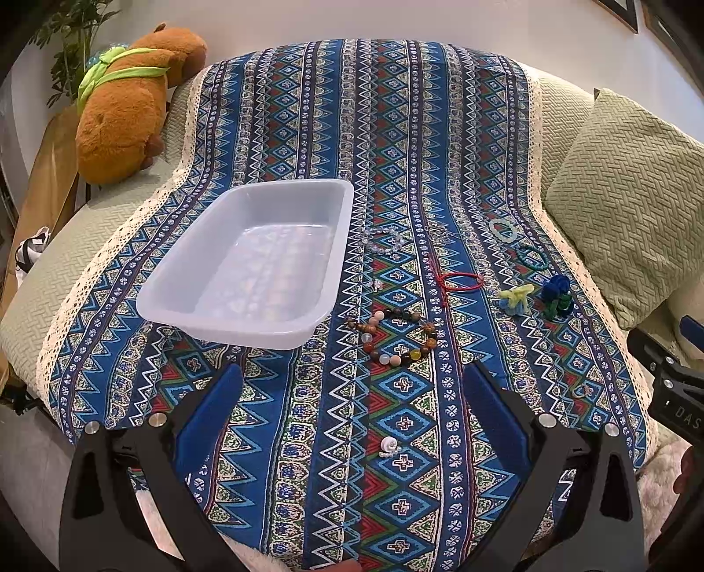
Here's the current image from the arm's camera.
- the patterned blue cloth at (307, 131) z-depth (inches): 17.9
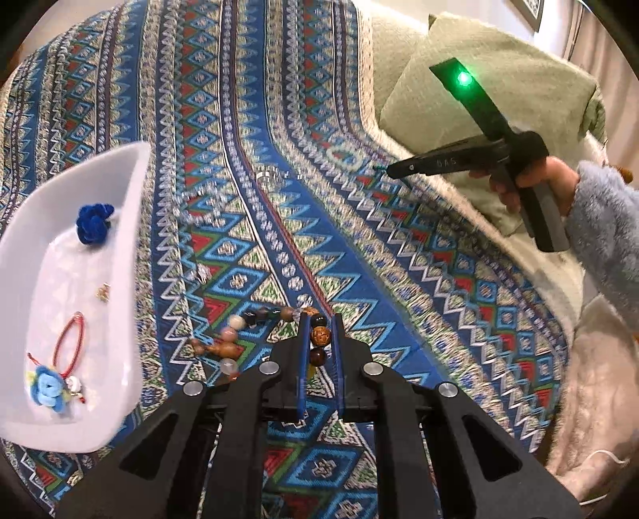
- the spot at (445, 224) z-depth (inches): 10.7
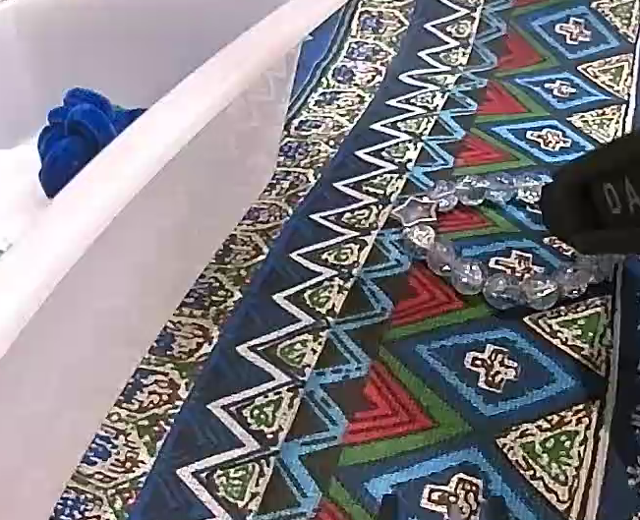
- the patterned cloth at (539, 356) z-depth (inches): 5.6
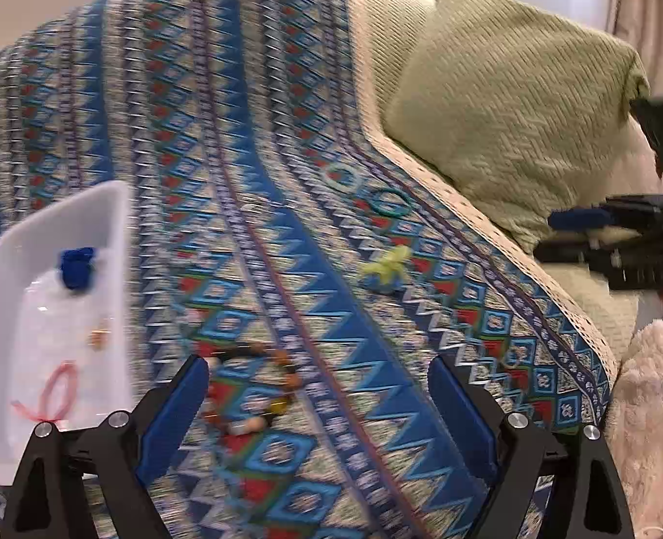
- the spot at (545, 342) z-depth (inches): 9.0
